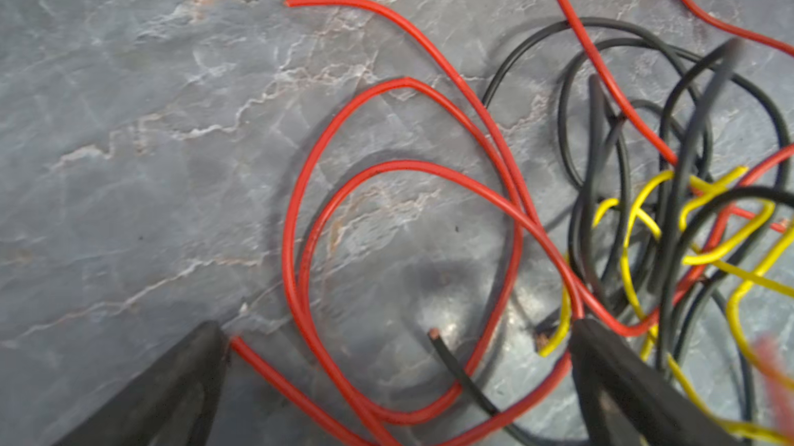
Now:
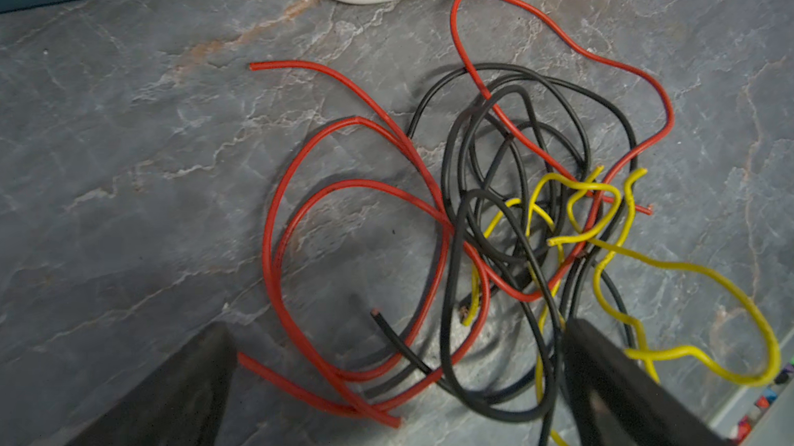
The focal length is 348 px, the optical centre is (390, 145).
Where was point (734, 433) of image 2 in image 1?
out of view
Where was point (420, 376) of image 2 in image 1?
[482, 416]
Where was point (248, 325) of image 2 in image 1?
[271, 334]
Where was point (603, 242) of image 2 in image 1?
[732, 266]
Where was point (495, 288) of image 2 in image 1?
[588, 314]
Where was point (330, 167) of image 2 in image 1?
[381, 140]
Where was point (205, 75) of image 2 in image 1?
[230, 11]
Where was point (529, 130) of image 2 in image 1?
[639, 111]
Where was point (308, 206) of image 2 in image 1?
[349, 189]
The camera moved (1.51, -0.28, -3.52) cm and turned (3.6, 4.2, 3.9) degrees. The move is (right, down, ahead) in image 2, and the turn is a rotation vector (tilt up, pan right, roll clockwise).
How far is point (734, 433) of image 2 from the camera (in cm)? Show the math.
Same point in image 1: out of view, so can't triangulate
Depth ≈ 18.9 cm
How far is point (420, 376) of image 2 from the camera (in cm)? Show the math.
Same point in image 1: (482, 416)
Lens distortion: small, but non-square pixels can throw off triangulation
Depth ≈ 14.5 cm
